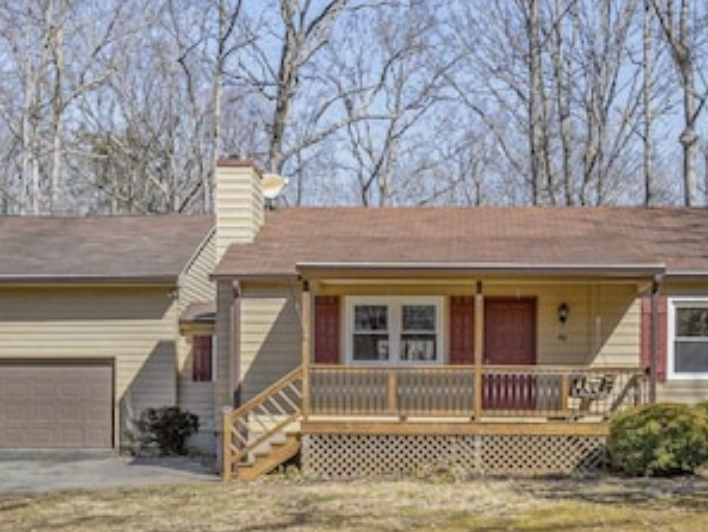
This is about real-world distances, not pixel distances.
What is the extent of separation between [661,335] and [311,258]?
18.0 feet

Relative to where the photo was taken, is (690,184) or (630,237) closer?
(630,237)

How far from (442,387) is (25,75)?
2101 cm

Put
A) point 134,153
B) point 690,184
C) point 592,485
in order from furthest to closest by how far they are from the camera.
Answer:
1. point 134,153
2. point 690,184
3. point 592,485

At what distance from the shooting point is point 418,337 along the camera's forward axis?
1733 centimetres

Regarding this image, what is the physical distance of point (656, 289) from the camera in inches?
607

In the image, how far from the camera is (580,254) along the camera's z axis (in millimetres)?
16105

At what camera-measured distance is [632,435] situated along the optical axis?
46.3 feet

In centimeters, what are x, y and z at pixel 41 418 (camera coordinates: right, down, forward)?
(-558, 273, 2046)

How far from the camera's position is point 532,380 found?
1649 centimetres

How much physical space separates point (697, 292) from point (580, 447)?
3316mm

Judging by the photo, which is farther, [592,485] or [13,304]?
[13,304]

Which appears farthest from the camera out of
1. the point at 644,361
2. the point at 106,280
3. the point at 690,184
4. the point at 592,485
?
the point at 690,184

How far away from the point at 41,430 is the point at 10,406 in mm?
700

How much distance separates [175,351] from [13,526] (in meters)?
9.28

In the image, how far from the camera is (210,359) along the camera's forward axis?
20.7 metres

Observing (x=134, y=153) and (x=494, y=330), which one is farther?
(x=134, y=153)

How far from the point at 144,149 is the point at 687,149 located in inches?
667

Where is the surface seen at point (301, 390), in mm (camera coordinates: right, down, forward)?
(-738, 1760, 16054)

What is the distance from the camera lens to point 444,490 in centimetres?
1327

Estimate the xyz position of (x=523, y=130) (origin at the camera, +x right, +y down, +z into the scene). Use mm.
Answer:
(5370, -4309, 35276)

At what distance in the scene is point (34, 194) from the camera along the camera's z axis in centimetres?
3263

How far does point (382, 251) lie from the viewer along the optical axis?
16.7 meters
